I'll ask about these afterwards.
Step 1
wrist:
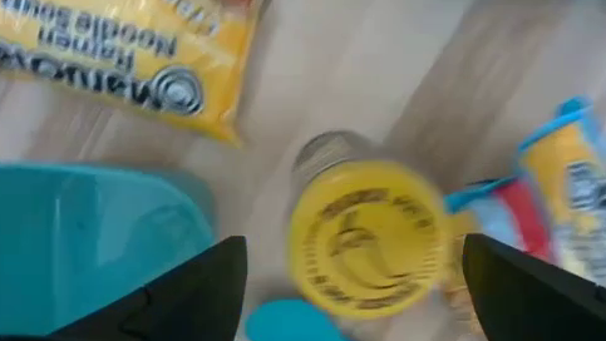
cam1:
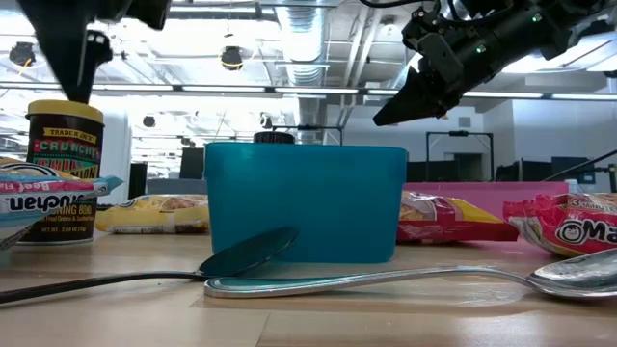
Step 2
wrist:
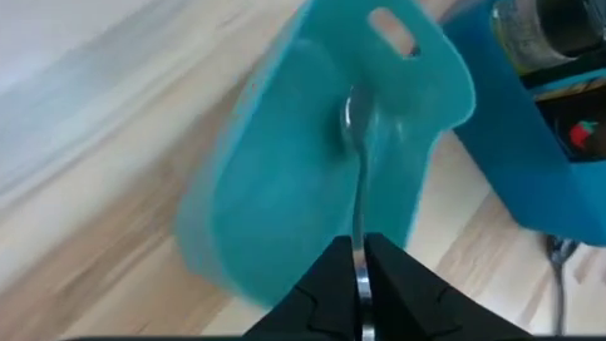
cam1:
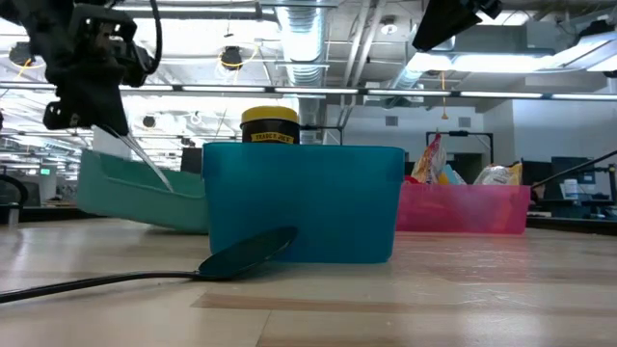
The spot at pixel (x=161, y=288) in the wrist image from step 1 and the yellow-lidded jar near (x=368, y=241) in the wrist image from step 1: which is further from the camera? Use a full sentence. Of the spot at pixel (x=161, y=288) in the wrist image from step 1 and the yellow-lidded jar near (x=368, y=241) in the wrist image from step 1, the more distant from the viewpoint is the yellow-lidded jar near (x=368, y=241) in the wrist image from step 1.
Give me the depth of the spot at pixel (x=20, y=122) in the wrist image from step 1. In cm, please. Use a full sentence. The distance between the lens and the spot at pixel (x=20, y=122) in the wrist image from step 1 is 21.3 cm.
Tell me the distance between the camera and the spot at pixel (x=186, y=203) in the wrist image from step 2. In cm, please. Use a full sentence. The photo places the spot at pixel (x=186, y=203) in the wrist image from step 2 at a depth of 19.0 cm.
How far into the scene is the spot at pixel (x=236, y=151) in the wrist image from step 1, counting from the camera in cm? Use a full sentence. From where the picture was taken, the spot at pixel (x=236, y=151) in the wrist image from step 1 is about 21.6 cm away.
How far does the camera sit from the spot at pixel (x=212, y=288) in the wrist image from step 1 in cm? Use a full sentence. Along the camera's viewing axis, the spot at pixel (x=212, y=288) in the wrist image from step 1 is 8.0 cm out.
